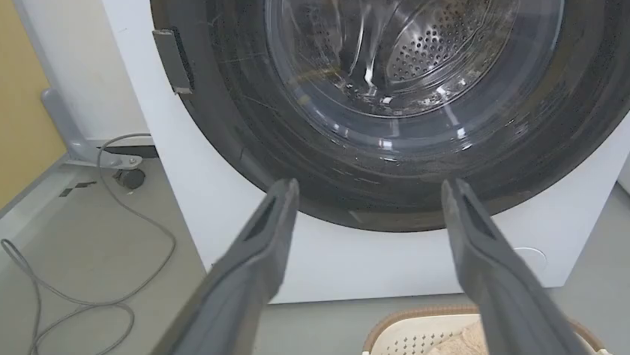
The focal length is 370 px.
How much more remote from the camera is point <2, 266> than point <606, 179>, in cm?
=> Point <2, 266> sits deeper in the scene than point <606, 179>, by 43.4 cm.
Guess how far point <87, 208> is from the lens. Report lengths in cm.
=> From where the picture was taken, point <87, 208> is about 102.0 cm away.
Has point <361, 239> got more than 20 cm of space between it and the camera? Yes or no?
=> yes
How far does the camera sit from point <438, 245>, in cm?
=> Point <438, 245> has a depth from the camera of 55.0 cm.
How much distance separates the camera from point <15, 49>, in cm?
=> Point <15, 49> appears at a camera distance of 90.3 cm.
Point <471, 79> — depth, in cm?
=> Point <471, 79> appears at a camera distance of 43.5 cm.
